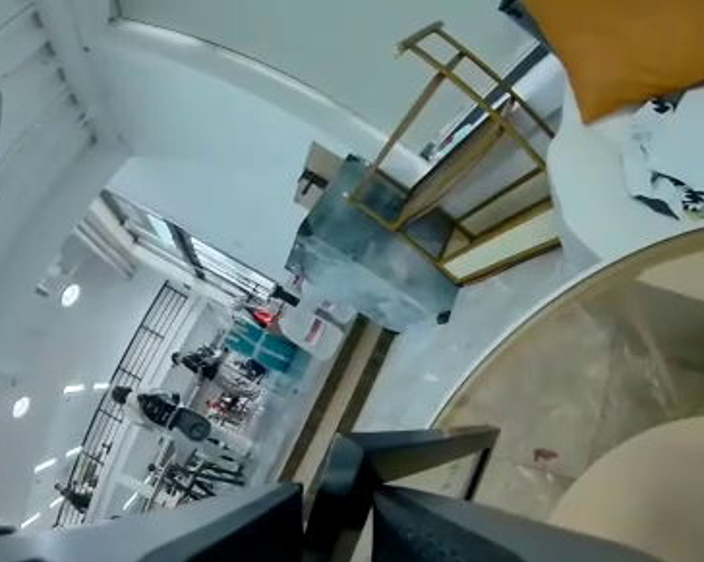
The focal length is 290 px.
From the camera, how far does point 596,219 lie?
51.6 centimetres

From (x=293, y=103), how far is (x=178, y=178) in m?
1.55

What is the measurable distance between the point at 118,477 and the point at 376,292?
729.0 cm

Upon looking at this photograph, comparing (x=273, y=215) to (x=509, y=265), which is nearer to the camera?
(x=509, y=265)

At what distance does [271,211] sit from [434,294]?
4.913 ft

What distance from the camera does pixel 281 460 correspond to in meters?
1.70

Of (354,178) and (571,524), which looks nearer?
(571,524)

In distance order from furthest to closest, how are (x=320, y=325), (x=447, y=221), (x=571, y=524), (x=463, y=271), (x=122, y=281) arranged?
(x=122, y=281) > (x=320, y=325) > (x=447, y=221) > (x=463, y=271) > (x=571, y=524)

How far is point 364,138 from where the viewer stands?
1487 mm

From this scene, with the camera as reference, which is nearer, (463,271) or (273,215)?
(463,271)

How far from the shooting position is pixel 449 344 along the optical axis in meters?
1.21

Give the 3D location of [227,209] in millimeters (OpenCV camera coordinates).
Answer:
(-1103, -669, 2545)

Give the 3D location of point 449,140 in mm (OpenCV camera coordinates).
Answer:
(479, -715, 1415)

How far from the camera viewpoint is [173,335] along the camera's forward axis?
6186 millimetres

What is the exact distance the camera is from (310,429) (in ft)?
5.73

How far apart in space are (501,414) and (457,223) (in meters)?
1.27

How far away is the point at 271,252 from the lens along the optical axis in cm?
294.2

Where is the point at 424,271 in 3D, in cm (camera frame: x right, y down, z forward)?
(33.6, -5.0, 135.8)

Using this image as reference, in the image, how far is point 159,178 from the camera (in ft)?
8.21

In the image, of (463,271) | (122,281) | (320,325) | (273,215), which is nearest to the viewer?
(463,271)

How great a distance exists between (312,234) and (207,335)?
6.40 meters

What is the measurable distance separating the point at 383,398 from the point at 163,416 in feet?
7.56

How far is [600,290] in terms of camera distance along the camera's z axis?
25.3cm
